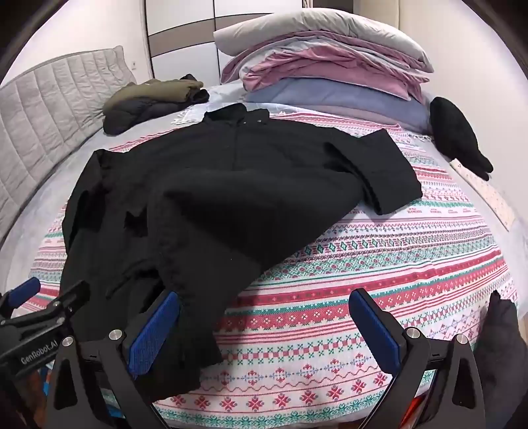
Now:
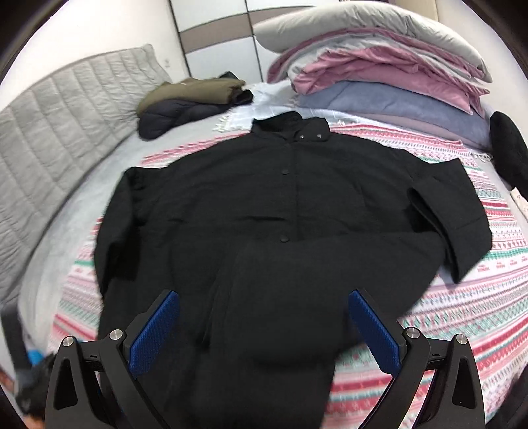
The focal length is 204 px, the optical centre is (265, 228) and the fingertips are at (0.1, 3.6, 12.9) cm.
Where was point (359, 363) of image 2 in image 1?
[289, 276]
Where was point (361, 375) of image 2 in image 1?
[292, 287]
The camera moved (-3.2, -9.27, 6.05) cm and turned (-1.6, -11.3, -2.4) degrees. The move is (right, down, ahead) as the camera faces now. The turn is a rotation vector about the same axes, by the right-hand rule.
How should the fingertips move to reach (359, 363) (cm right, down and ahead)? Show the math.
In image 1: (289, 276)
Lens distortion: too large to triangulate
Estimated depth ≈ 16.6 cm
Right of the camera ≈ 10.1 cm
Down from the camera ≈ 14.4 cm
From the fingertips = (right, down, depth) - fingertips = (10.1, 14.4, 16.6) - (0.1, 3.6, 12.9) = (10.0, 10.8, 3.7) cm
Would the fingertips close on that exact spot? no
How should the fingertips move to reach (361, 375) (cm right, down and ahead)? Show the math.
In image 1: (292, 287)
Lens distortion: too large to triangulate
Estimated depth ≈ 15.8 cm
Right of the camera ≈ 10.3 cm
Down from the camera ≈ 15.6 cm
From the fingertips = (right, down, depth) - fingertips = (10.3, 15.6, 15.8) - (0.1, 3.6, 12.9) = (10.2, 12.0, 2.9) cm
Would the fingertips close on that exact spot? no
